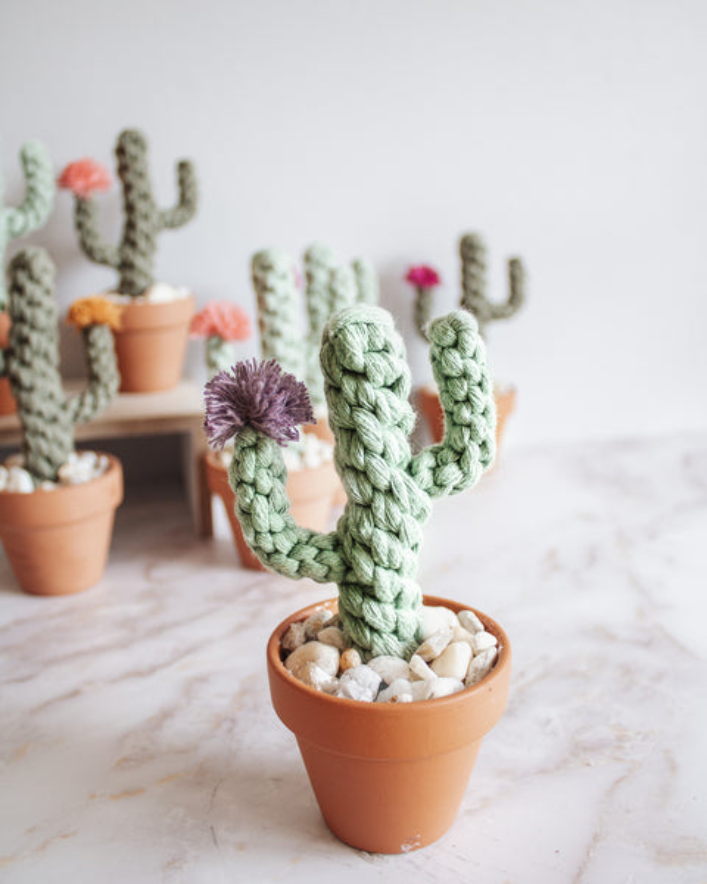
* **breadth of the small terracotta pot near (388, 750) (centimeters):** 8
